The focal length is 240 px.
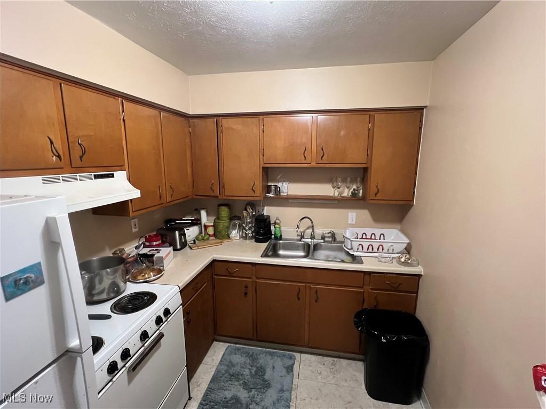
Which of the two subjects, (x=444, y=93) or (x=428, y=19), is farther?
(x=444, y=93)

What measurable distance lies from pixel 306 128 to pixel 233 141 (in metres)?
0.70

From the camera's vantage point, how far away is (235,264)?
211cm

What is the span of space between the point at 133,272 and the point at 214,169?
1.13 metres

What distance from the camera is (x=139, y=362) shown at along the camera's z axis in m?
1.19

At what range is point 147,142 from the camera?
176 centimetres

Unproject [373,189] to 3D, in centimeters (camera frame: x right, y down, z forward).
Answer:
(90, -13, 211)

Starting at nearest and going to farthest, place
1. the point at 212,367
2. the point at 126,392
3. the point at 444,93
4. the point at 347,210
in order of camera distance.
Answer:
the point at 126,392, the point at 444,93, the point at 212,367, the point at 347,210

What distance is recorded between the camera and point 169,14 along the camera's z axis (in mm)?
1292

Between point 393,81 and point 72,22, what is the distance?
6.96 feet

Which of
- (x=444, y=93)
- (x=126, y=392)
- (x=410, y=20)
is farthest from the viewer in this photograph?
(x=444, y=93)

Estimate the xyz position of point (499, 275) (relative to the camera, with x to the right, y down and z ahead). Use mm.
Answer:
(1018, 320, 1068)

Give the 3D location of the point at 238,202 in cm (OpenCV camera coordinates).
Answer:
(-39, -2, 267)

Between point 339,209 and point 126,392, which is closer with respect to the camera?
point 126,392

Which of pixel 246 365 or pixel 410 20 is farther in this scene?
pixel 246 365

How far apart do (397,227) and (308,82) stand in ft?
5.34

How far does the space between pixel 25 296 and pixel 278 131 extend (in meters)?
1.92

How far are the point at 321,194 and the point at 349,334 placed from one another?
1.31 m

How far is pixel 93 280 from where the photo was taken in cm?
134

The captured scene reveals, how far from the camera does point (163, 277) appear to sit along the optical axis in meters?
1.69

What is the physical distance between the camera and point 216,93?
86.6 inches

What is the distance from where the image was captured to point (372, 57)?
5.96 feet

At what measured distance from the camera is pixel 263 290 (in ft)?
6.94
